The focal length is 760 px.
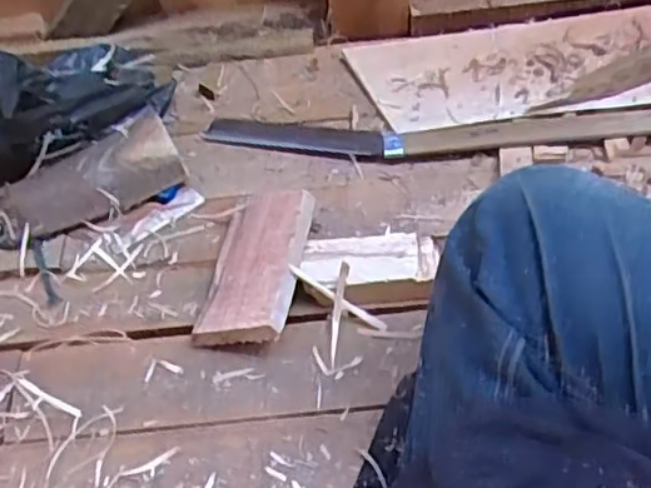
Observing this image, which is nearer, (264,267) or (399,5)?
(264,267)

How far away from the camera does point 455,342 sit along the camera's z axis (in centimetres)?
44.6

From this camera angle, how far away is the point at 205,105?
2.684ft

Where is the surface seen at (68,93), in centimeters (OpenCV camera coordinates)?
(-25.6, -15.0, 76.6)

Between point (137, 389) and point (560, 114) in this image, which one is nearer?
point (137, 389)

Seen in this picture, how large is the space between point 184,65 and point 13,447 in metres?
0.447

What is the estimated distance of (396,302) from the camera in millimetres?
646

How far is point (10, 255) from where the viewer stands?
2.356 feet

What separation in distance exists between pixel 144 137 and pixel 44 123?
9.4 centimetres

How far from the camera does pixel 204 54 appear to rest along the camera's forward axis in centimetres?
85.7

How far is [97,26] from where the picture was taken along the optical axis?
851 mm

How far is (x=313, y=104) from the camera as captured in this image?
0.798m

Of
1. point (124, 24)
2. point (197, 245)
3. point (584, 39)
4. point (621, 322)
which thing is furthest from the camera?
point (124, 24)

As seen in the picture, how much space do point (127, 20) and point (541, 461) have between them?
690 mm

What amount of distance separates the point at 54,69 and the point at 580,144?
54.9 centimetres

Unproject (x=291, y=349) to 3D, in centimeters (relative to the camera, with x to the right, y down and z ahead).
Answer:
(-2.9, 8.9, 64.3)

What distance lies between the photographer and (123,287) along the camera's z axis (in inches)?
27.16

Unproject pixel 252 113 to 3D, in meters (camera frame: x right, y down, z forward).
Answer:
(-0.078, -0.140, 0.819)

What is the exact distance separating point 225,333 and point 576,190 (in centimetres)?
30.4

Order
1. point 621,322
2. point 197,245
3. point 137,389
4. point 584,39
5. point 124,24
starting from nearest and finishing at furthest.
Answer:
point 621,322
point 137,389
point 197,245
point 584,39
point 124,24

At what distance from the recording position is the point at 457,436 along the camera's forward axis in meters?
0.409

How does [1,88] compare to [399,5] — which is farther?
[399,5]

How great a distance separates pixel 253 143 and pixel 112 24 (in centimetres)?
22.4
